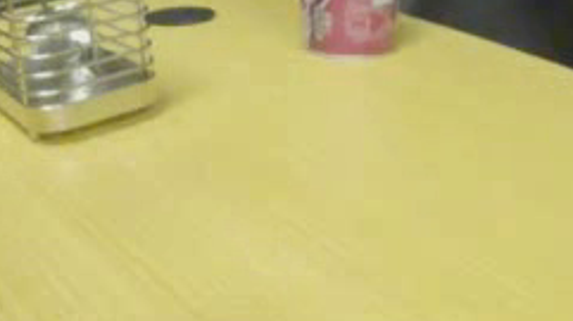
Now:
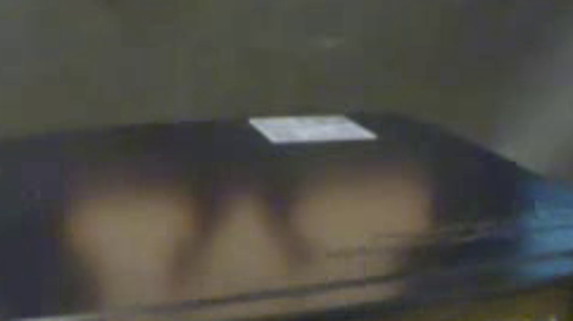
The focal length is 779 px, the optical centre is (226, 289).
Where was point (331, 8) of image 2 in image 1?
out of view
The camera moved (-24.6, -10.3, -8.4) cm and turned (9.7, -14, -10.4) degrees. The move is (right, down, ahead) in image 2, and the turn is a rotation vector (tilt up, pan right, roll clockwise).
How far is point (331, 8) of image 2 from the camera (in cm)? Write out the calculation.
Match in image 1: out of view, so can't triangulate
Depth by eye ≈ 64.3 cm
